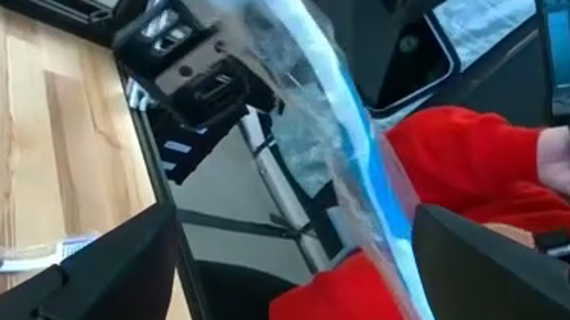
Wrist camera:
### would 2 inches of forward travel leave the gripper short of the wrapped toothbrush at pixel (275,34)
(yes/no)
No.

